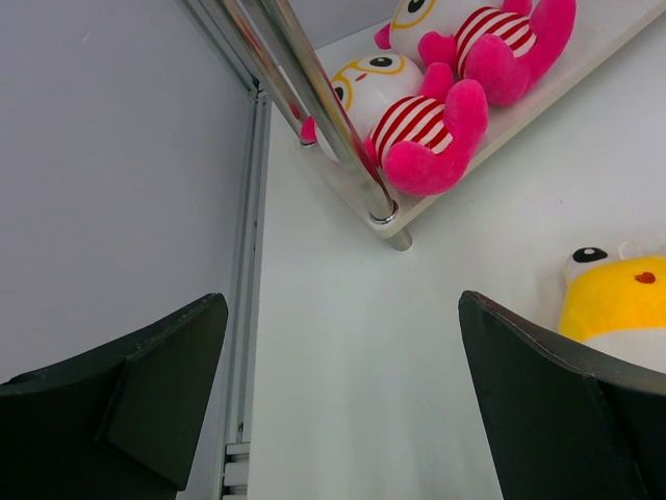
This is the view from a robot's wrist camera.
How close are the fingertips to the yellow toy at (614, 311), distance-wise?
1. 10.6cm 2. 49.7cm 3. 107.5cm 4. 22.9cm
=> 4
